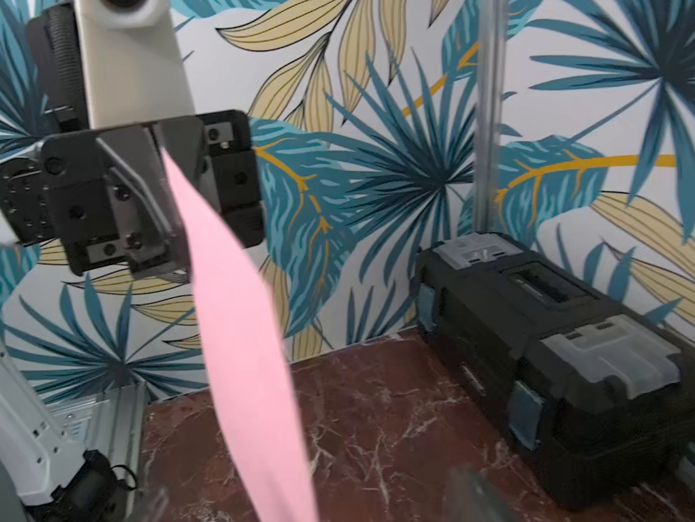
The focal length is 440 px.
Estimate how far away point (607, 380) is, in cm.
49.7
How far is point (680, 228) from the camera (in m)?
0.56
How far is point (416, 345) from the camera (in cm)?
86.8
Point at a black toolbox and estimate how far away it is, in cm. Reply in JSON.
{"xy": [592, 391], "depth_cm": 49.4}
